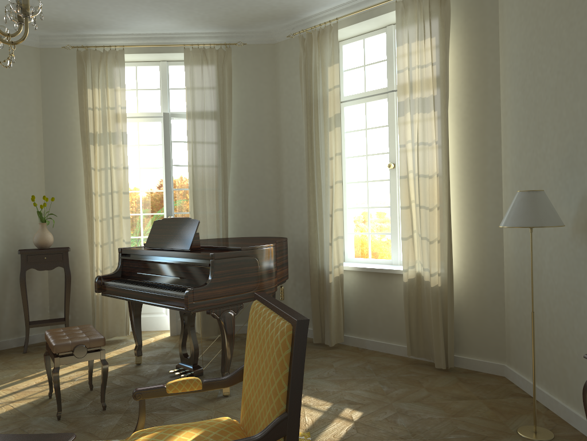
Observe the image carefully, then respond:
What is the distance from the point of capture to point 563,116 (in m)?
3.39

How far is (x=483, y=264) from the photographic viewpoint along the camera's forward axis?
14.6ft

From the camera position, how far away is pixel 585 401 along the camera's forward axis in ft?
7.56

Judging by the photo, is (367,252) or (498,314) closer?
(498,314)

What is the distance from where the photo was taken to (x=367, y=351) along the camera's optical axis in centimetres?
523

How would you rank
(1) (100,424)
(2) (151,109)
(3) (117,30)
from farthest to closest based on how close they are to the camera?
1. (2) (151,109)
2. (3) (117,30)
3. (1) (100,424)

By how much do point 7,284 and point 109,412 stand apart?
110 inches

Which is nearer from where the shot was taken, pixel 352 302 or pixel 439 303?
pixel 439 303

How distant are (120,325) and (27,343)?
0.98 m

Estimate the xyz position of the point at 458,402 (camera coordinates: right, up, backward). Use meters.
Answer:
(1.23, -1.36, -3.80)

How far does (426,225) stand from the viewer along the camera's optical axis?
462cm

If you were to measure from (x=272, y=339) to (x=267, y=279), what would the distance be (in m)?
2.49

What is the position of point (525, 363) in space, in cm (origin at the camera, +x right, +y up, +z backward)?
(183, -112, -401)

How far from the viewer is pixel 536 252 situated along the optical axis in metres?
3.79

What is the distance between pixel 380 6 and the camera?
5.10 m

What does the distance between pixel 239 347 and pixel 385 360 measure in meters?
1.61

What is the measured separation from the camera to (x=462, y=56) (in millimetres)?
4534

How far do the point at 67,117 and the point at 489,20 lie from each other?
15.5ft

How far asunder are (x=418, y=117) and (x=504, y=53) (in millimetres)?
867

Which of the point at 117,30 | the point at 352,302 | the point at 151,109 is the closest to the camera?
the point at 352,302

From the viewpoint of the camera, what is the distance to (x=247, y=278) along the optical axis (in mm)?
4163

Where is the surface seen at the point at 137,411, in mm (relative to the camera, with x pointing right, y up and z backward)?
(-1171, -1428, -3810)

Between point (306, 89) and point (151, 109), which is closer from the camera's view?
point (306, 89)
